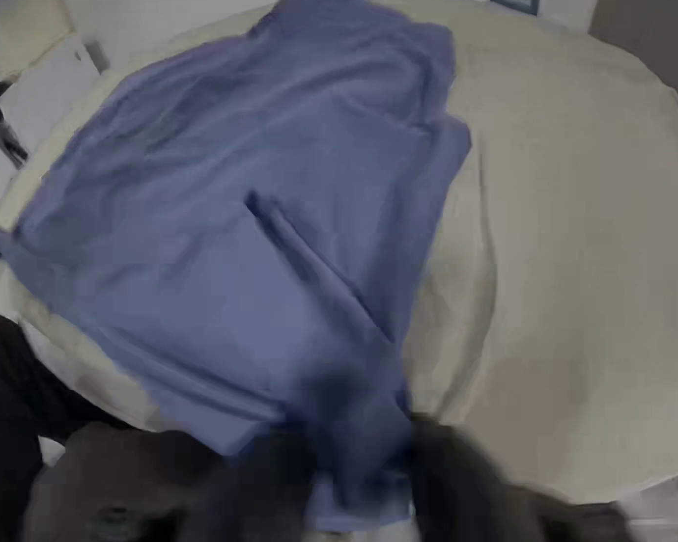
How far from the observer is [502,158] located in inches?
5.94

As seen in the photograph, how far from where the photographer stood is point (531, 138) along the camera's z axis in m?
0.15

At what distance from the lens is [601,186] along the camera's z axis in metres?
0.13

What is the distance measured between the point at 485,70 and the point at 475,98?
0.07 meters

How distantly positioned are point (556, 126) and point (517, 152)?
0.06 m

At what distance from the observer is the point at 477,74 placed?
0.20 metres

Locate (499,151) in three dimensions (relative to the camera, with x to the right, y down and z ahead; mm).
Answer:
(102, -81, 152)

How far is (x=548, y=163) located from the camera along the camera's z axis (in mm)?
143

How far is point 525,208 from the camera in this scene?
14.6cm

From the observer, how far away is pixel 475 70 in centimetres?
20.0

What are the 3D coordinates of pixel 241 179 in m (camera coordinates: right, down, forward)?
(-0.060, -0.056, 0.160)

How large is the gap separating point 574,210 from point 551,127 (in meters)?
0.07

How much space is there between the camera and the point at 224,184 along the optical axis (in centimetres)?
16.0

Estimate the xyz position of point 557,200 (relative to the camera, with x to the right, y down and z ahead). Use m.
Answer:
(0.141, -0.050, 0.142)

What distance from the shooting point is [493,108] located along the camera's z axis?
16.9cm
